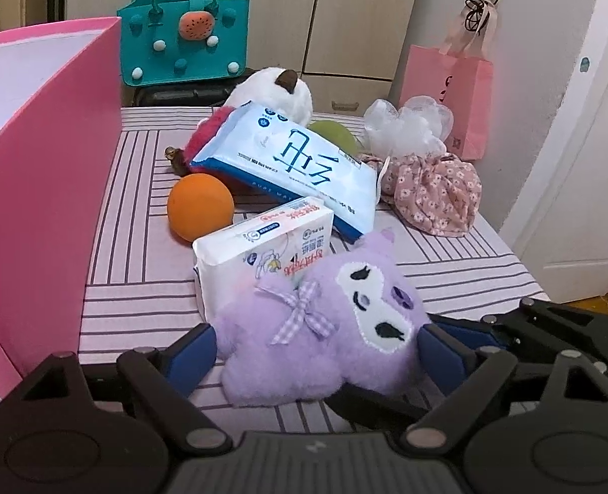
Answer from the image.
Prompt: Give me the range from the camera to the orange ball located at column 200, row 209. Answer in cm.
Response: roughly 20.4 centimetres

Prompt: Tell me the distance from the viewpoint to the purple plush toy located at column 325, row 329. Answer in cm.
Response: roughly 14.7 centimetres

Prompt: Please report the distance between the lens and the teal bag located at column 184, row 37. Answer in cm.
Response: roughly 70.1 centimetres

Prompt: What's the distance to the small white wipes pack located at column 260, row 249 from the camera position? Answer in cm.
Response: roughly 17.0 centimetres

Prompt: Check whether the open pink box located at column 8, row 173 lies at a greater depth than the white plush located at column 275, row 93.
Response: no

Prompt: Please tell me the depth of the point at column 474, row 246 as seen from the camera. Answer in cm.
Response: roughly 27.3 centimetres

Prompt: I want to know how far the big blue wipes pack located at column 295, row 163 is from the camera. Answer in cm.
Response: roughly 24.6 centimetres

